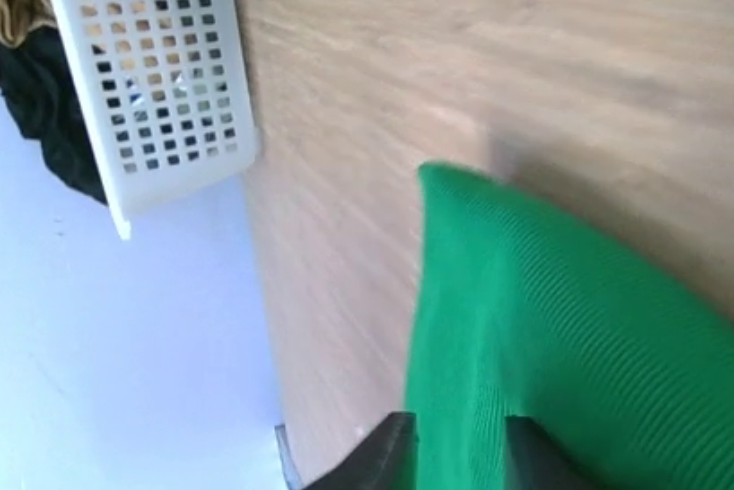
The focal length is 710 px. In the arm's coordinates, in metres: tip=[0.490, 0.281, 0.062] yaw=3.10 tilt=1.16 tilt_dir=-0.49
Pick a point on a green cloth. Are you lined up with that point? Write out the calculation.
Green cloth: at (544, 320)
Spot straight below the gripper: (495, 411)
Offset right in the picture ≈ 0.014 m
Offset up in the picture ≈ 0.028 m
Picture right, in the arm's axes = (cos(yaw), sin(yaw)) = (cos(3.10), sin(3.10)) = (-0.999, 0.042)
Picture up, in the arm's axes = (-sin(yaw), cos(yaw)) = (-0.042, -0.999)
Move = offset right · picture right + offset up · picture up = 0.014 · (-0.999, 0.042) + 0.028 · (-0.042, -0.999) = (-0.015, -0.027) m
Target = tip + move = (0.490, 0.281) + (-0.015, -0.027) = (0.475, 0.254) m
Distance to move = √((-0.015)² + (-0.027)²) = 0.031 m
Lined up (within 0.02 m)? 0.031 ≥ 0.02, so no
